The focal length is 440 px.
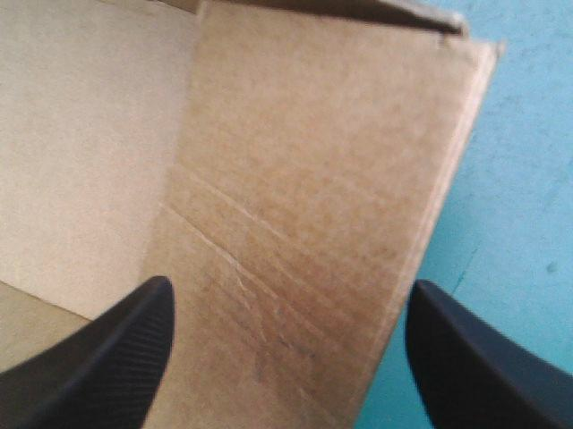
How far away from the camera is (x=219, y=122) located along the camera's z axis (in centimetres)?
15.3

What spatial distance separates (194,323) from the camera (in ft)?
0.513

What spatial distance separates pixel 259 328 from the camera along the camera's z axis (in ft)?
0.450

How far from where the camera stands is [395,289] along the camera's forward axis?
4.30 inches

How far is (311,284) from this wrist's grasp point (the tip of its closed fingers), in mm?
9

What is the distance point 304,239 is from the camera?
12.7 centimetres

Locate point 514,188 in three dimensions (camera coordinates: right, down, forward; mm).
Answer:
(101, -2, 197)

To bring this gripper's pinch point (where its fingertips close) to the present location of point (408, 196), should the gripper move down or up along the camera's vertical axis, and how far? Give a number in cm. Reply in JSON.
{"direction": "up", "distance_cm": 3.2}

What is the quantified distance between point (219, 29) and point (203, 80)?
0.061ft

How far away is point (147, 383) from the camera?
0.341 feet

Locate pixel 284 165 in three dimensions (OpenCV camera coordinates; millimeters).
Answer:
(0, -8, 133)

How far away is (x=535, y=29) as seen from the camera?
187mm

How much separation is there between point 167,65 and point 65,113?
0.066 meters

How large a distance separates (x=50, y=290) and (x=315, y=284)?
7.89 inches

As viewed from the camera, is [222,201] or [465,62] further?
[222,201]

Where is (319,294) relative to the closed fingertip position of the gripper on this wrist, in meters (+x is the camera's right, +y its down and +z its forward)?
(0.008, -0.004, 0.001)

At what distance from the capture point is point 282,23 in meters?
0.135

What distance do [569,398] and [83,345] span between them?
0.273 ft

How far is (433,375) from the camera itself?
103 millimetres

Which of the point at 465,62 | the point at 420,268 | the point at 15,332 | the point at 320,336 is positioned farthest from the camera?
the point at 15,332

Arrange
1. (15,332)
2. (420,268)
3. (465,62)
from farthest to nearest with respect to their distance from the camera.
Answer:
1. (15,332)
2. (420,268)
3. (465,62)

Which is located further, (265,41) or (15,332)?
(15,332)

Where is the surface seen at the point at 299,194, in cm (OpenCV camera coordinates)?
(0.4, 0.0, 12.9)

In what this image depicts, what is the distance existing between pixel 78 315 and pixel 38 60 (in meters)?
0.145

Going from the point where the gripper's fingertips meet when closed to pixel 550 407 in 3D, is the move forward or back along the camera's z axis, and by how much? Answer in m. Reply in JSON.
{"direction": "back", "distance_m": 0.057}

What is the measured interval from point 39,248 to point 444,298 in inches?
9.23

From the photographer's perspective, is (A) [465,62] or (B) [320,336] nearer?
(A) [465,62]
